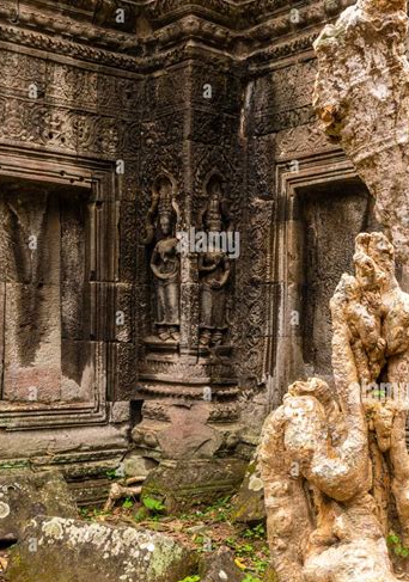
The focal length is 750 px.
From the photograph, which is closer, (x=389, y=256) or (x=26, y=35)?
(x=389, y=256)

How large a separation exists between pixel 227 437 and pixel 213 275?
1432mm

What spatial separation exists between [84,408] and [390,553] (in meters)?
3.93

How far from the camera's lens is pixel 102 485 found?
21.4 ft

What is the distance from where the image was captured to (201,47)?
21.8 ft

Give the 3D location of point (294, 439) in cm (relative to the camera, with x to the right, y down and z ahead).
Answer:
(38, 63, 320)

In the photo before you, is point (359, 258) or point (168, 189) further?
point (168, 189)

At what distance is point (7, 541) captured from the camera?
5.21m

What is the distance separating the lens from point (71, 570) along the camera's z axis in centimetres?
428

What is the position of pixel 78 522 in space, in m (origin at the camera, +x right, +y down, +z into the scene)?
(-0.75, 1.37, 4.49)

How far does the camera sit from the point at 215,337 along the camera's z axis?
22.1 feet

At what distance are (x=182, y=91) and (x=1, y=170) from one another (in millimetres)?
1739

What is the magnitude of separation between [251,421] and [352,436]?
3.55 meters

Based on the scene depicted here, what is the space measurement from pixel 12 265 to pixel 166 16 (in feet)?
8.66

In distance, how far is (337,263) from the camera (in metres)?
6.37

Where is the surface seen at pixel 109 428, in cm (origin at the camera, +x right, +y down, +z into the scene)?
(-86, 125, 684)

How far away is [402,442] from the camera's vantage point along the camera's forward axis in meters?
3.26

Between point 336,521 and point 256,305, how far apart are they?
3667 mm

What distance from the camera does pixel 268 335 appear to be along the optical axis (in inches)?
259

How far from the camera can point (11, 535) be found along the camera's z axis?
5.21 metres

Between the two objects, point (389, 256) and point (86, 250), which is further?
point (86, 250)
